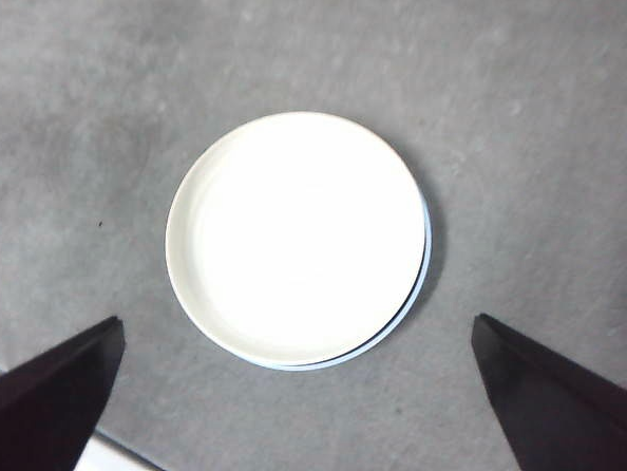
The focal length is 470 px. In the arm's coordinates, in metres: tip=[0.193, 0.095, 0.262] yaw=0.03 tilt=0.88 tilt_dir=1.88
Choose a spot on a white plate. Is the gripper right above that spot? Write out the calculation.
White plate: at (295, 238)
Going straight down, the gripper lands at: (404, 408)
Error right in the image ≈ -0.076 m
Error up in the image ≈ 0.133 m
Image right, in the arm's axes = (cos(yaw), sin(yaw)) = (cos(0.03), sin(0.03)) = (1.000, 0.030)
Image up, in the arm's axes = (-sin(yaw), cos(yaw)) = (-0.030, 1.000)
Move = error right × image right + error up × image up = -0.076 × (1.000, 0.030) + 0.133 × (-0.030, 1.000) = (-0.080, 0.131) m
New position = tip + move = (0.193, 0.095) + (-0.080, 0.131) = (0.113, 0.226) m
Distance to move = √((-0.080)² + 0.131²) = 0.153 m
Lined up (within 0.02 m)? 0.153 ≥ 0.02, so no
